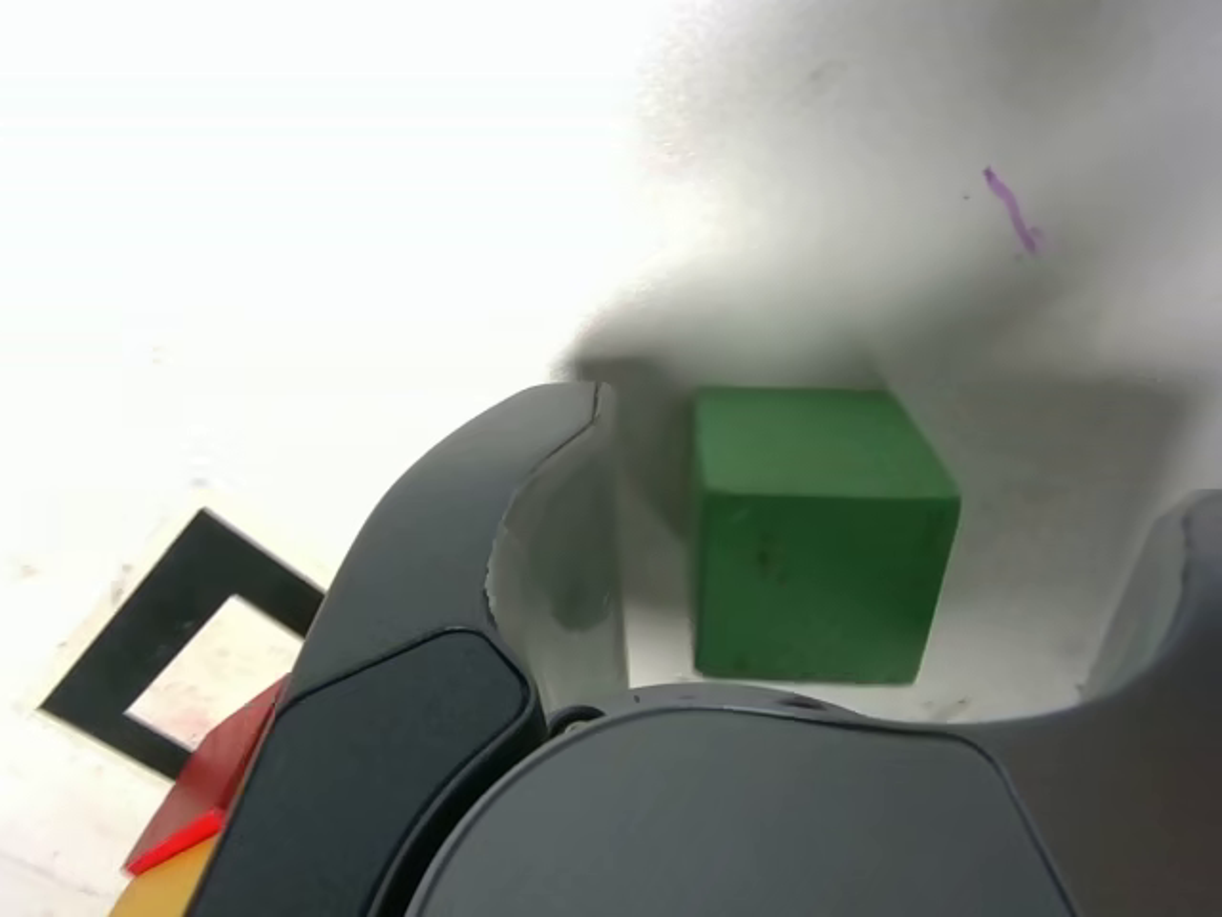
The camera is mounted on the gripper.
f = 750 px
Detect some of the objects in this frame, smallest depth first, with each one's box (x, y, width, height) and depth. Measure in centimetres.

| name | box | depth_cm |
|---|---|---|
| green cube | [693, 390, 267, 294] | 11.6 |
| red block | [124, 678, 160, 197] | 17.5 |

